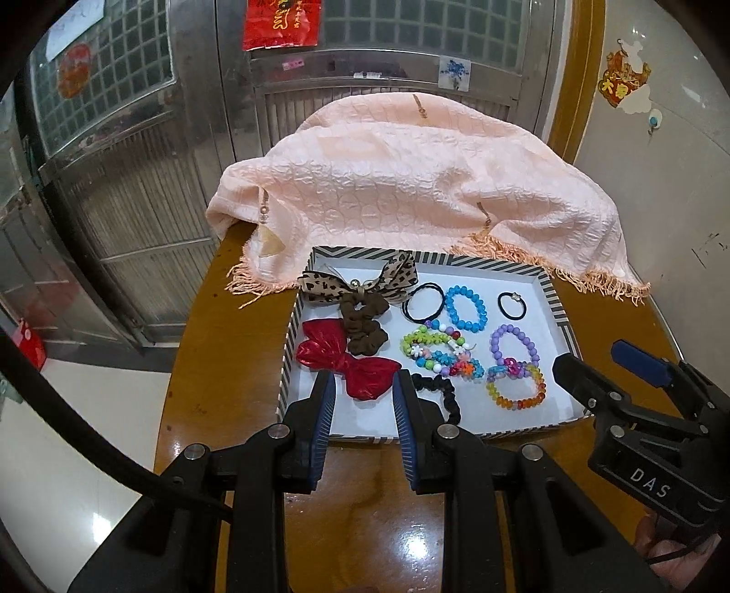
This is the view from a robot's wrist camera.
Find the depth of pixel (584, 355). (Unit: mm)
approximately 299 millimetres
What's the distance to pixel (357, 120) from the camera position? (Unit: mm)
approximately 485 millimetres
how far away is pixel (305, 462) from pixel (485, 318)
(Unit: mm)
approximately 302 millimetres
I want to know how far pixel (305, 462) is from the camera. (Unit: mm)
approximately 70 millimetres
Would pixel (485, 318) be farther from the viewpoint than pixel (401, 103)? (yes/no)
no
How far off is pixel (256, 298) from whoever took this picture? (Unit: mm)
approximately 342 millimetres
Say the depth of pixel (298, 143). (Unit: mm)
approximately 404 millimetres
